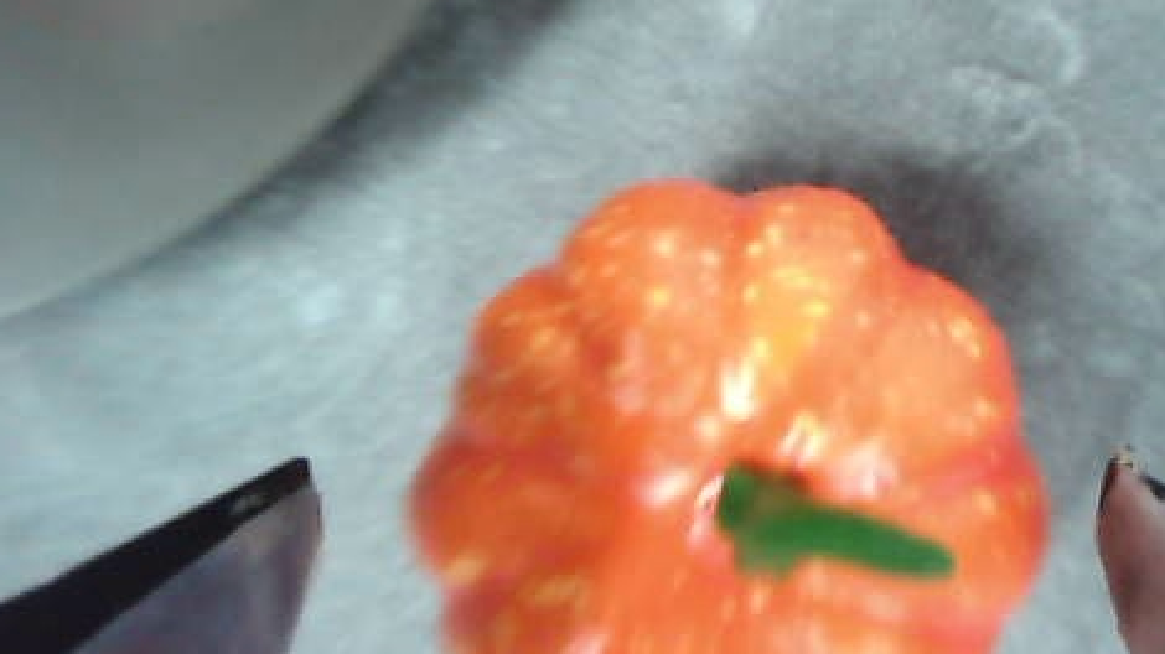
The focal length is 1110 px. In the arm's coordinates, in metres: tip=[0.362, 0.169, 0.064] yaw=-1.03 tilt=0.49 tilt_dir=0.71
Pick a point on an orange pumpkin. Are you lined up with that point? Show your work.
Orange pumpkin: pixel (729, 506)
Where the gripper would land: (712, 489)
Gap right in the picture ~ 0.003 m
Gap up in the picture ~ -0.002 m
Picture right, in the arm's axes = (cos(yaw), sin(yaw)) = (cos(-1.03), sin(-1.03)) = (0.515, -0.857)
Picture up, in the arm's axes = (-sin(yaw), cos(yaw)) = (0.857, 0.515)
Move = gap right * picture right + gap up * picture up = 0.003 * (0.515, -0.857) + (-0.002) * (0.857, 0.515) = (0.000, -0.004) m
Goal = tip + move = (0.362, 0.169) + (0.000, -0.004) = (0.362, 0.165) m
Length of the move = sqrt(0.000**2 + (-0.004)**2) = 0.004 m
Lined up (within 0.02 m)? 0.004 < 0.02, so yes
